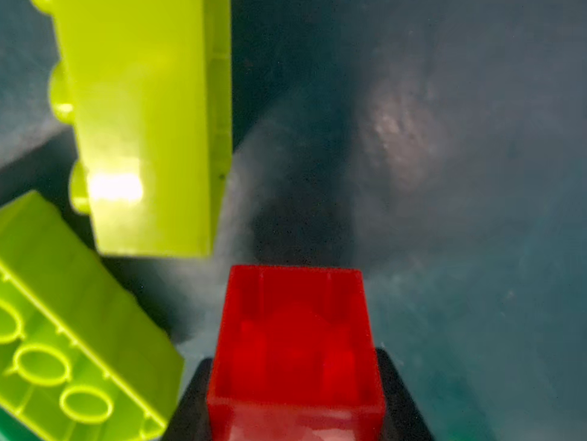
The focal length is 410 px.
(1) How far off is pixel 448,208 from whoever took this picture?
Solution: 0.11 m
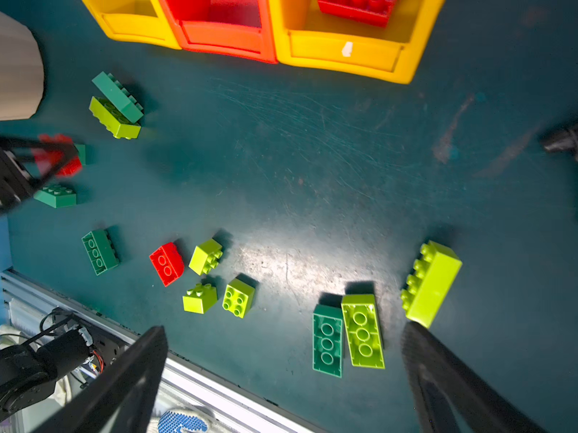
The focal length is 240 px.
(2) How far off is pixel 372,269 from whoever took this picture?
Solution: 0.27 m
